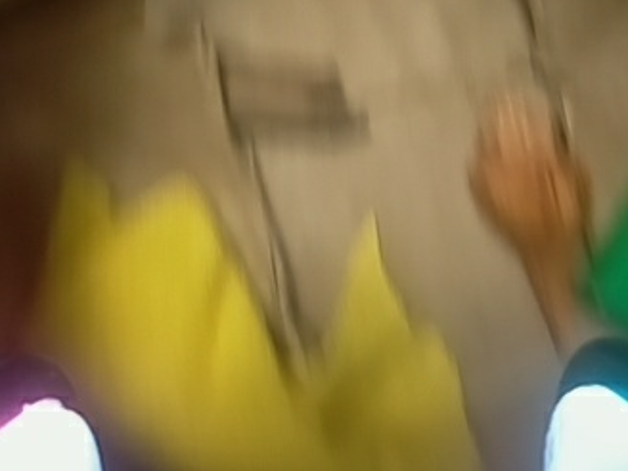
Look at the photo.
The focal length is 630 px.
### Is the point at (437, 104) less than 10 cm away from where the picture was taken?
No

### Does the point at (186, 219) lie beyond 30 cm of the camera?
No

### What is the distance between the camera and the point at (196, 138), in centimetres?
20.2

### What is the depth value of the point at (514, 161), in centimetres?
19.7

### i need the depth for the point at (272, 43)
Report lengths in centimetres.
21.1

